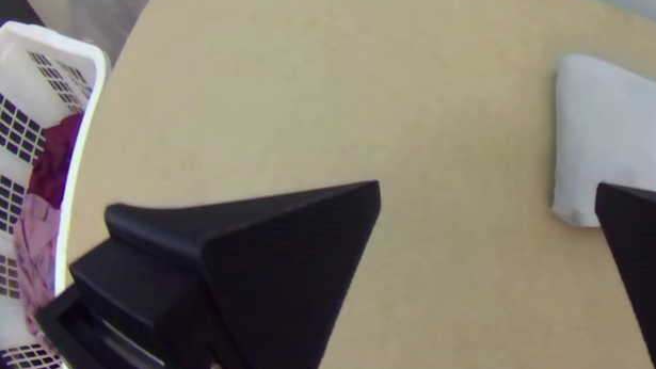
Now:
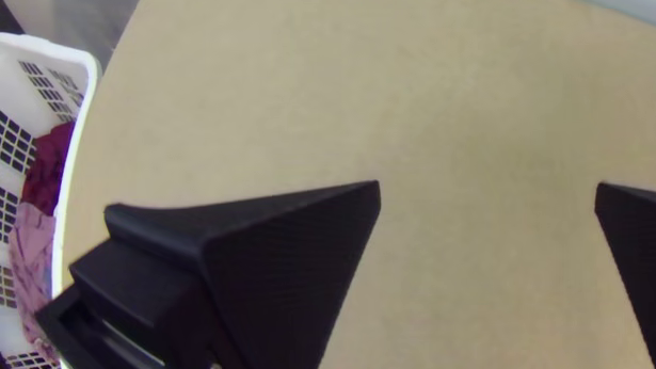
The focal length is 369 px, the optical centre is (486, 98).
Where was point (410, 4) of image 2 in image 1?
[438, 3]
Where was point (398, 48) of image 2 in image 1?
[423, 49]
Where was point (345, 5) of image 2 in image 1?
[368, 1]
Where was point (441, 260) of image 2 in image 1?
[458, 279]
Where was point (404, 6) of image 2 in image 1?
[432, 5]
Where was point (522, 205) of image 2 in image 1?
[547, 223]
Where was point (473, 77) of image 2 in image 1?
[502, 83]
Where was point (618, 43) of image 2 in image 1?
[653, 53]
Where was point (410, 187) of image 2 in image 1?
[429, 199]
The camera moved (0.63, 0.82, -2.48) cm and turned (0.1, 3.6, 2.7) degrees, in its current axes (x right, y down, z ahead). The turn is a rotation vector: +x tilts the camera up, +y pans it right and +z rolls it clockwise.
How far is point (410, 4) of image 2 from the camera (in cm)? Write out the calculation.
Match in image 1: (438, 3)
Lens distortion: small
Without the rotation = (438, 3) rotated by (-0.1, -3.6, -2.7) degrees = (410, 6)
Parallax in y = 6 − 4 = 2 px, too small to triangulate
Estimated depth ≈ 41.9 cm
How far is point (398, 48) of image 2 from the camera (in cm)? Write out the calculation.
Match in image 1: (423, 49)
Lens distortion: small
Without the rotation = (423, 49) rotated by (-0.1, -3.6, -2.7) degrees = (397, 53)
Parallax in y = 53 − 48 = 5 px, too small to triangulate
Estimated depth ≈ 38.7 cm
